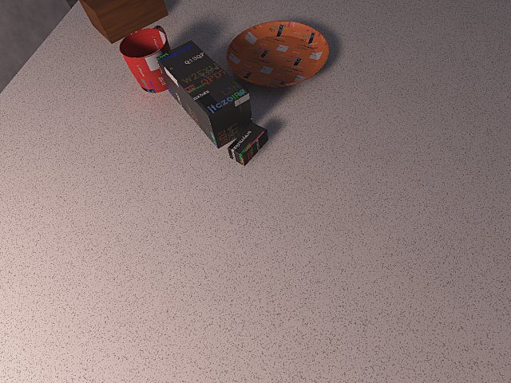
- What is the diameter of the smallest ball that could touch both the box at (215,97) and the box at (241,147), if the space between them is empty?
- 0.7 cm.
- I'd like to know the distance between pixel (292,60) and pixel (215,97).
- 19.0 cm.
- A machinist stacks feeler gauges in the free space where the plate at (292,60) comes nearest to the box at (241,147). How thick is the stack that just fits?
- 7.8 cm.
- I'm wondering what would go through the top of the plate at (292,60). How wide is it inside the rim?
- 16.2 cm.
